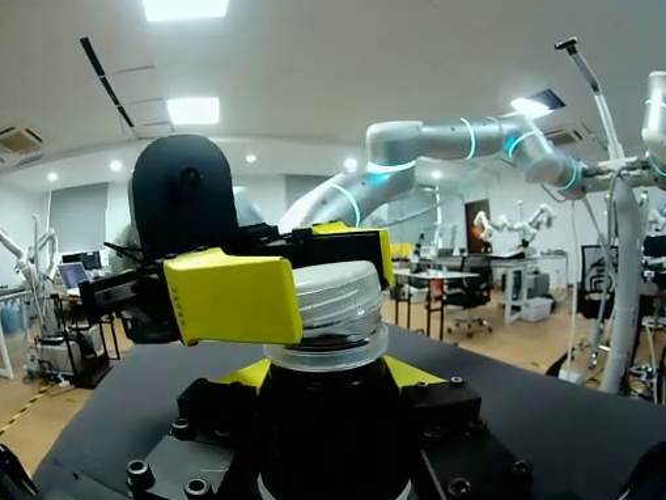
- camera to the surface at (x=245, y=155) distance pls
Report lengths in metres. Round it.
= 2.99
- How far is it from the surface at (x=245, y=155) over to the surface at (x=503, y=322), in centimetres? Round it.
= 386
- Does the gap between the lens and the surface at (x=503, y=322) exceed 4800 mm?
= No
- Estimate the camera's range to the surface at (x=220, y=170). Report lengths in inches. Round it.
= 7
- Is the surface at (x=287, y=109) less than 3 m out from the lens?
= Yes
